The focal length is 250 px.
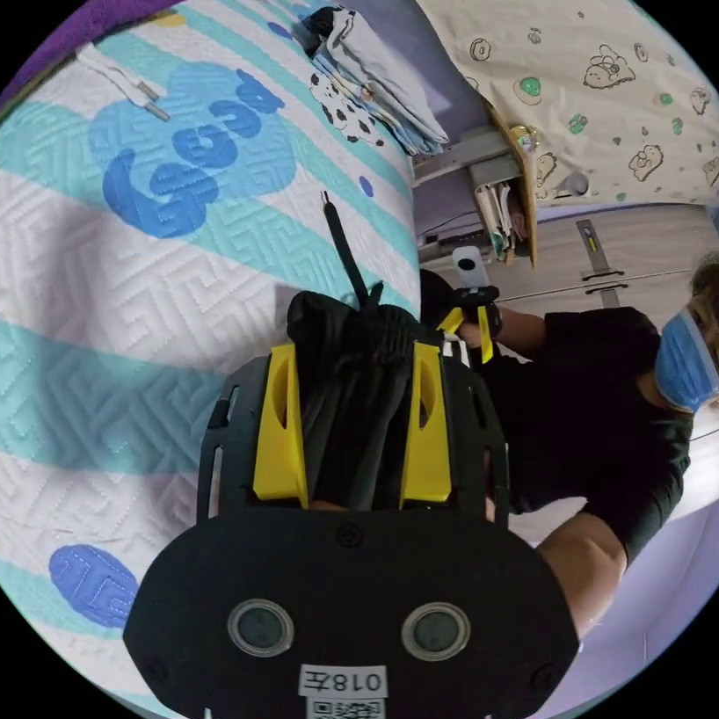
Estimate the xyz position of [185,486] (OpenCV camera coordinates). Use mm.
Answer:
(-108, 81, 121)

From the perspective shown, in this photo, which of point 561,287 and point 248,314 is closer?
point 248,314

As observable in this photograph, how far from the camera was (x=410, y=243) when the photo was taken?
1.529 feet

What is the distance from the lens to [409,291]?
428 mm

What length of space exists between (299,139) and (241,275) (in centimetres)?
22.5

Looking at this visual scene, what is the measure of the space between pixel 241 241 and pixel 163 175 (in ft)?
0.282

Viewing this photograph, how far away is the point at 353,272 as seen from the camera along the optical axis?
0.280 m

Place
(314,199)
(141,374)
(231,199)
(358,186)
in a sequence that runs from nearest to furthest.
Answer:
(141,374)
(231,199)
(314,199)
(358,186)

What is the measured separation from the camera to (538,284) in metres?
1.327

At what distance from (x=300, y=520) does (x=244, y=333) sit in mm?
150

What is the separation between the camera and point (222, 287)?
0.520ft

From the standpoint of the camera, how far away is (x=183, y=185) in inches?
5.04

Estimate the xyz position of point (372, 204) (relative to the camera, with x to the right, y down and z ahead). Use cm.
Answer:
(2.2, -25.7, 36.1)

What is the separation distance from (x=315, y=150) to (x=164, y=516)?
41.1 centimetres

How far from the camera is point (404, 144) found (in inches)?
19.46

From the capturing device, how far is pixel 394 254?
0.398 m

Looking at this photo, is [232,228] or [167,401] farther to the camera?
[232,228]

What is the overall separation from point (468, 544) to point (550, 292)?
1.786 metres

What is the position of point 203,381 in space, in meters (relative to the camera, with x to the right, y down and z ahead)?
(-0.101, 0.015, 0.142)

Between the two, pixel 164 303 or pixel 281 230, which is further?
pixel 281 230

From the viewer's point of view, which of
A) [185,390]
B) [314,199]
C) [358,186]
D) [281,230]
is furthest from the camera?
[358,186]

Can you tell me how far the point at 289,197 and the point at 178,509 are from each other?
285 mm

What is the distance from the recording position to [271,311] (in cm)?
19.1
